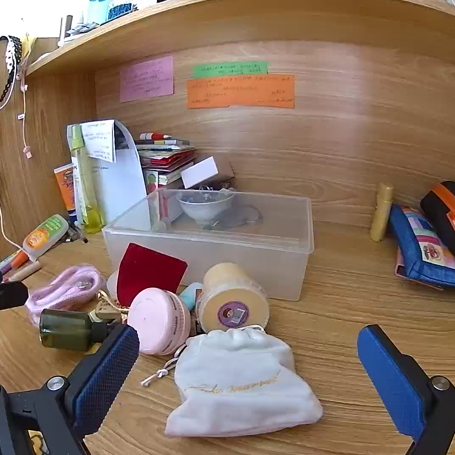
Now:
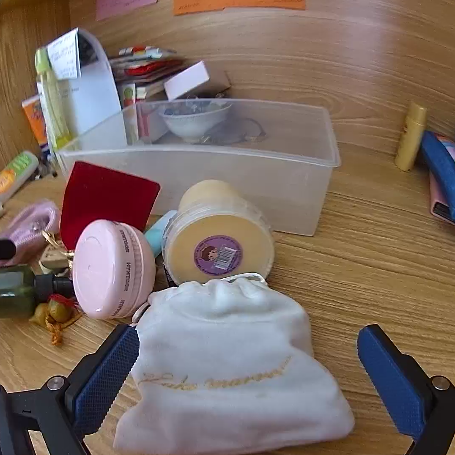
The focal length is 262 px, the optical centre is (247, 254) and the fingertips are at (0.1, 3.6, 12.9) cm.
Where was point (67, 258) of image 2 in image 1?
[120, 312]
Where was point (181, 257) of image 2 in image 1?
[209, 315]
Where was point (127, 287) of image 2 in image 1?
[175, 332]
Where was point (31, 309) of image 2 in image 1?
[87, 346]
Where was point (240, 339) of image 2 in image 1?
[249, 362]
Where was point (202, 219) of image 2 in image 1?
[224, 291]
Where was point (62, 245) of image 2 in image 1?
[117, 302]
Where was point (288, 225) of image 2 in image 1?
[279, 293]
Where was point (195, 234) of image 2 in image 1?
[219, 301]
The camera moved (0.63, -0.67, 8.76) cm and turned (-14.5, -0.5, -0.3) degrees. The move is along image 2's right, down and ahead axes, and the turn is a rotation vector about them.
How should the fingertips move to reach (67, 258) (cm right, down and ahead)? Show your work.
In image 1: (120, 312)
Lens distortion: too large to triangulate
Depth by eye ≈ 16.3 cm
Right of the camera ≈ -13.5 cm
Down from the camera ≈ 0.3 cm
Offset = (right, down, depth) - fingertips = (-13.5, 0.3, 16.3) - (0.1, 3.6, 12.9) = (-13.6, -3.3, 3.4) cm
Would the fingertips close on that exact spot? no
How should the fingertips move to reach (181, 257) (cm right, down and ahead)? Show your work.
In image 1: (209, 315)
Lens distortion: small
Corrected for the turn = (209, 315) rotated by (14.5, 0.5, 0.3) degrees = (212, 247)
Disparity in x = 212 - 181 = 31 px
Pixels from centre = 212 - 247 = -35 px
Depth = (focal length × move right - pixels from centre × move ahead) / disparity = (262 × 0.63 - (-35) × 8.76) / 31 = (165.06 - (-306.6)) / 31 = 471.66 / 31 = 15.2 cm
Right of the camera = (x - centre x) × depth / focal length = (181 - 247) × 15.2 / 262 = -3.8 cm
Down from the camera = (y - centre y) × depth / focal length = (257 - 254) × 15.2 / 262 = 0.2 cm
Offset = (right, down, depth) - fingertips = (-3.8, 0.2, 15.2) - (0.1, 3.6, 12.9) = (-3.9, -3.4, 2.3) cm
Would the fingertips close on that exact spot? no
